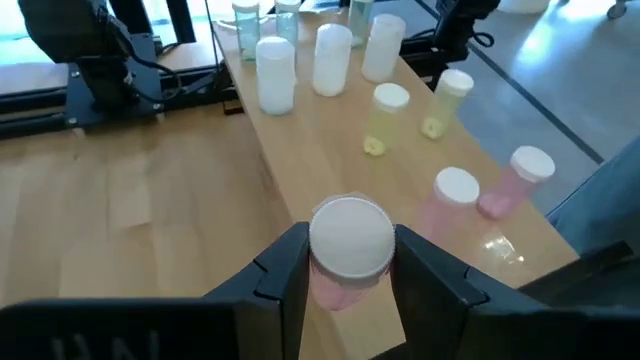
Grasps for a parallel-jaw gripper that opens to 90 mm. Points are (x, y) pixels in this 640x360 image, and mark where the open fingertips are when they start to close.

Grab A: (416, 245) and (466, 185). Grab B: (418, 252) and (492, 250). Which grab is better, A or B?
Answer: A

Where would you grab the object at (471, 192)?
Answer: [[409, 189], [472, 232]]

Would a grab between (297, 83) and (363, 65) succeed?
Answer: No

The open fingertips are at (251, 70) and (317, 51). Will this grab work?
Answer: No

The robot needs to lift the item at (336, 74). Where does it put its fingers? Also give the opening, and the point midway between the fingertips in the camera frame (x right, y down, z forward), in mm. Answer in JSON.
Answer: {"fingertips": [[304, 59], [358, 67]], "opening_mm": 53, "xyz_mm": [8, -115, 310]}

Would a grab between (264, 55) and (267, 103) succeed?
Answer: Yes

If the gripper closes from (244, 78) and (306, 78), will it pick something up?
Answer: Yes

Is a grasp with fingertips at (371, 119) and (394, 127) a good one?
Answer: No

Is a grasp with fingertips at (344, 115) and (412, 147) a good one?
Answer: Yes

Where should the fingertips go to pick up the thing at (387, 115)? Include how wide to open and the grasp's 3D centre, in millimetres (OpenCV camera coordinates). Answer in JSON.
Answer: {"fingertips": [[354, 115], [411, 132]], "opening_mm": 48, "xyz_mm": [49, -49, 267]}

